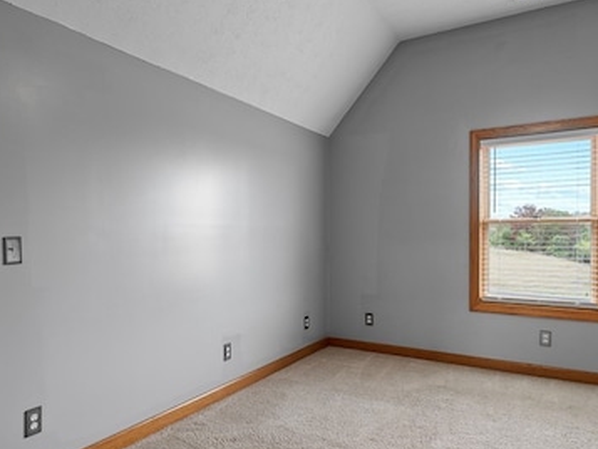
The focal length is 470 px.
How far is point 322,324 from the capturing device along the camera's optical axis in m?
5.09

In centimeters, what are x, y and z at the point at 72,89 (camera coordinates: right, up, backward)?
(-121, 72, -238)

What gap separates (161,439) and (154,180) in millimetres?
1597

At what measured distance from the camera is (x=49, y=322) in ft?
7.33

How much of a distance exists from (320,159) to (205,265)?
2.16 meters

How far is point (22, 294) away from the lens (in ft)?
6.91

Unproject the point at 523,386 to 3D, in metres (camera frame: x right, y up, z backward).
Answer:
(1.79, -1.31, -4.02)

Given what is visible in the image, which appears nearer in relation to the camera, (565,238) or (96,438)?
(96,438)

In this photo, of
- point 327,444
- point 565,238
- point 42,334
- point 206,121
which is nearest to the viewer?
point 42,334

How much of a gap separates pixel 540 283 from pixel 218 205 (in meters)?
2.92

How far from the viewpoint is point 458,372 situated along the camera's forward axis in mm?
4317

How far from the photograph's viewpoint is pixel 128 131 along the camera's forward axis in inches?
107

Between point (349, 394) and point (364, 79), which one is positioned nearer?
point (349, 394)

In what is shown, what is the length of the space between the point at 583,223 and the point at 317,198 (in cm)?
233

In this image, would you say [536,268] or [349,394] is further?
[536,268]

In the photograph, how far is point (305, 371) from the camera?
4247mm

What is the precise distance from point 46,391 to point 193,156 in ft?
5.74

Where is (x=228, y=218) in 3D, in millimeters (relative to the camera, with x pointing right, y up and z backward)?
(-566, 46, -3622)

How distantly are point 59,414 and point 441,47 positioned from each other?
442 cm

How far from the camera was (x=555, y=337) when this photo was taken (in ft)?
13.9

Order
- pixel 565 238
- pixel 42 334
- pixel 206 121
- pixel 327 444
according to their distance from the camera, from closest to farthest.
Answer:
pixel 42 334, pixel 327 444, pixel 206 121, pixel 565 238

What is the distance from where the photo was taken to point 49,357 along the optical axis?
2.23m

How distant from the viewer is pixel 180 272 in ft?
10.2
